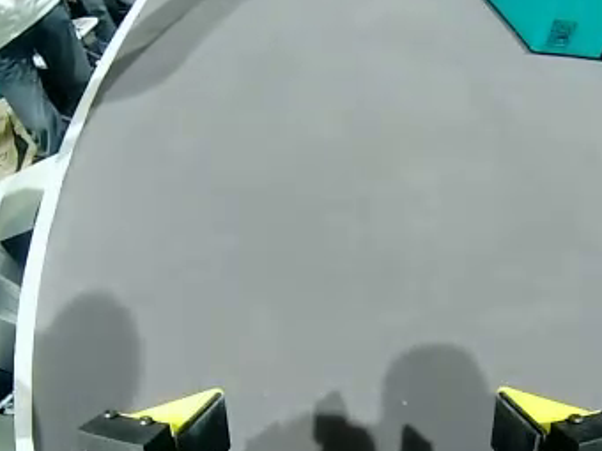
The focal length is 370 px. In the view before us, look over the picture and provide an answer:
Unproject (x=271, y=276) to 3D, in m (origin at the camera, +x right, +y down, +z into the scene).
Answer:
(-0.023, 0.040, 0.293)

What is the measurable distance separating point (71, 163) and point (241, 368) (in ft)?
1.171

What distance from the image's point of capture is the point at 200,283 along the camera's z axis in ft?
0.988

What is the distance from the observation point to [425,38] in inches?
16.79

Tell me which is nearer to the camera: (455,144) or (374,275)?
(374,275)

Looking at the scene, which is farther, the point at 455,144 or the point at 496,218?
the point at 455,144

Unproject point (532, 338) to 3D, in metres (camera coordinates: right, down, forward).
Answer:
(0.170, 0.083, 0.231)

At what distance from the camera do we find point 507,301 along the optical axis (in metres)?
0.249

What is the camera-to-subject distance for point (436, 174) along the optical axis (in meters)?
0.316

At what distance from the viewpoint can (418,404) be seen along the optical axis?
226mm

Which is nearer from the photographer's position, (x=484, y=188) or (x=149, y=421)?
(x=149, y=421)

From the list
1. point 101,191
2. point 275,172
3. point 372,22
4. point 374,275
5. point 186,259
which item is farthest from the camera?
point 372,22

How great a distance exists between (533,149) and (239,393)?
0.346 m

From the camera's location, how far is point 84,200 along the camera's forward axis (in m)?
0.380

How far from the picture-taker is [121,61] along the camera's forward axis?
528 millimetres

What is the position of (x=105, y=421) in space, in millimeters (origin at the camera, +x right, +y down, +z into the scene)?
(-48, 44, 71)

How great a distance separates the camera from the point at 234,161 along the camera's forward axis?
1.181 ft

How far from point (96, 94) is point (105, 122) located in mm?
95

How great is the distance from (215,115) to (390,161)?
0.201 metres

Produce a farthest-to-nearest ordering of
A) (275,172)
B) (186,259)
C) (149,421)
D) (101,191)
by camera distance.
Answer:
(101,191) > (275,172) > (186,259) > (149,421)

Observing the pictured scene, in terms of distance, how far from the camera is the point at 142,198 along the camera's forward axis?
36.0 cm

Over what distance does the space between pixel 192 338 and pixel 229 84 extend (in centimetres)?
29.7

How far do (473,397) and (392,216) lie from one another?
157mm
